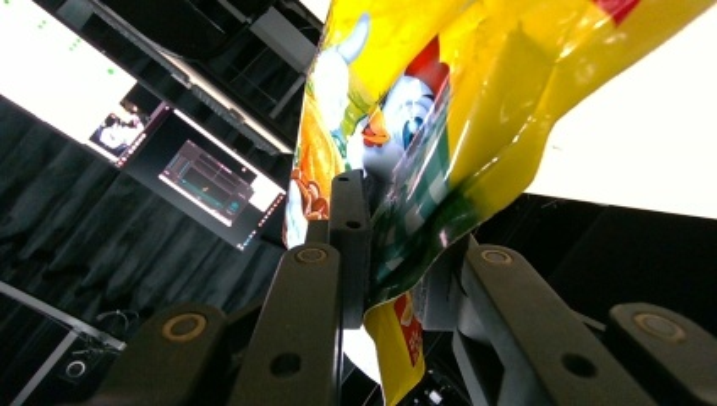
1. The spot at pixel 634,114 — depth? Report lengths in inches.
12.1 in, roughly.
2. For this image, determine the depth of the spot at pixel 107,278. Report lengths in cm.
Close to 226.4 cm.
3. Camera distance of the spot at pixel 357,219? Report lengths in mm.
Looks like 87 mm.
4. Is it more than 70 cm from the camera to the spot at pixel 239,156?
yes
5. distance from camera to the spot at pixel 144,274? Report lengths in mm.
Depth: 2319 mm.
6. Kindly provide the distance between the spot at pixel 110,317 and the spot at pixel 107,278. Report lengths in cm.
Roughly 25.7 cm.
